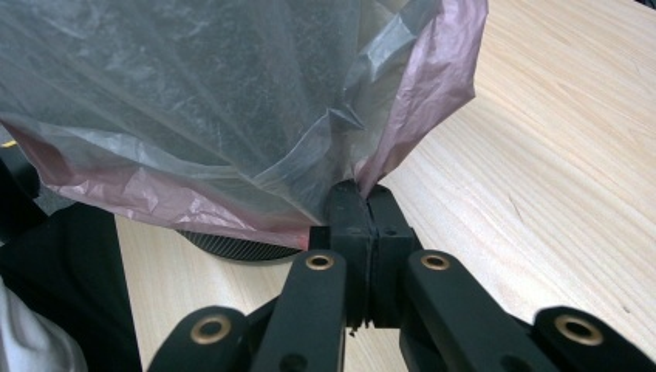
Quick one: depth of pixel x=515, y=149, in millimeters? Around 290 millimeters.
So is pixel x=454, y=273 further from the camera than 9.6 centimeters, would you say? no
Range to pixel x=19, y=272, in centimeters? About 33.7 centimeters from the camera.
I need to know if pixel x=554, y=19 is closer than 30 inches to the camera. yes
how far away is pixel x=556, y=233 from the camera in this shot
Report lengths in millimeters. 248 millimeters, roughly.
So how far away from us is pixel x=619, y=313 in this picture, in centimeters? That's 21.5 centimeters.
